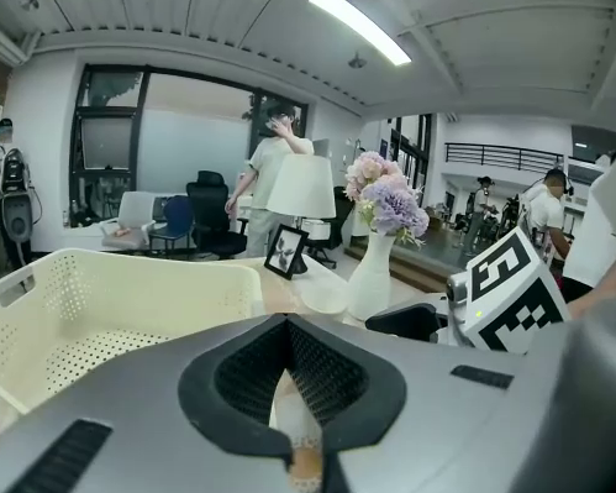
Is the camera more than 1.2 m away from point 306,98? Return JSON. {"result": true}
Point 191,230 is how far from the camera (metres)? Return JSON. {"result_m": 1.99}
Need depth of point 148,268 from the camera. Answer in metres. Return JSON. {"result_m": 0.23}
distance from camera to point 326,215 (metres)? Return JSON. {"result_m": 0.51}
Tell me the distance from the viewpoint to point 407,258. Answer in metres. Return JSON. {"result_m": 3.41}
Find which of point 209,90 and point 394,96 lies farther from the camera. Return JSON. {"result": "point 394,96"}
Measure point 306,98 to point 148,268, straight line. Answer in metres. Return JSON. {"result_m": 3.37}
